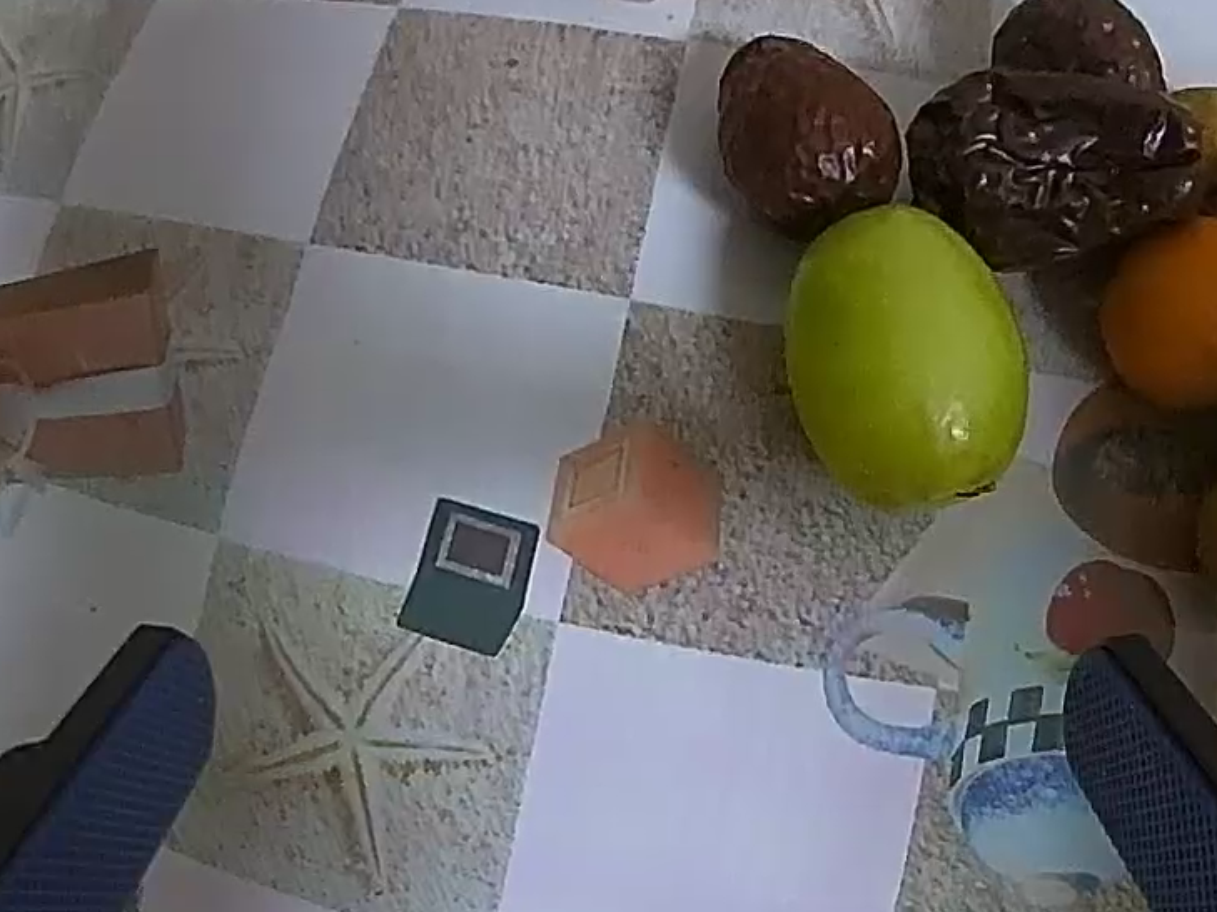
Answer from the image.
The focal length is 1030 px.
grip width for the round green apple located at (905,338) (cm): 3.8
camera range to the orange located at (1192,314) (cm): 15.7
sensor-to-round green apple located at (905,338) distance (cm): 15.2
